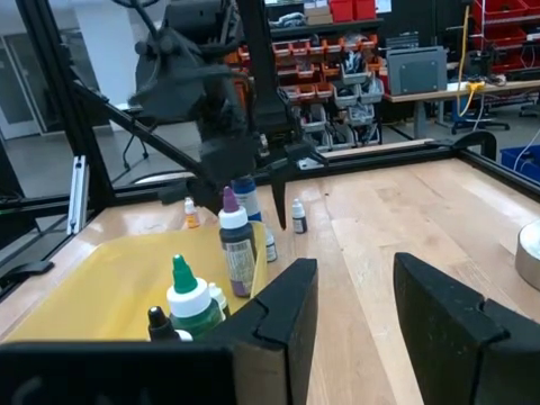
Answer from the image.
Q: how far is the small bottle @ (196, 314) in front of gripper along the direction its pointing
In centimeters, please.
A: 10.7 cm.
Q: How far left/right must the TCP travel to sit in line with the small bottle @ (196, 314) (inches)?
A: About 3.8 in left.
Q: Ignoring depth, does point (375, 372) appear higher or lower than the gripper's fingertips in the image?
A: In the image, point (375, 372) appears lower than the gripper's fingertips.
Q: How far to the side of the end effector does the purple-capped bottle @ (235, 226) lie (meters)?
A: I'd say 0.094 m left.
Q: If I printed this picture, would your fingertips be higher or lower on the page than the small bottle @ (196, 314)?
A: In the picture, the fingertips appear higher than the small bottle @ (196, 314).
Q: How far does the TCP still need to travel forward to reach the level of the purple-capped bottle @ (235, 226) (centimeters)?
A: Approx. 22.3 cm.
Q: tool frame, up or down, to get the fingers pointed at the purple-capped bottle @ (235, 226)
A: Shift down.
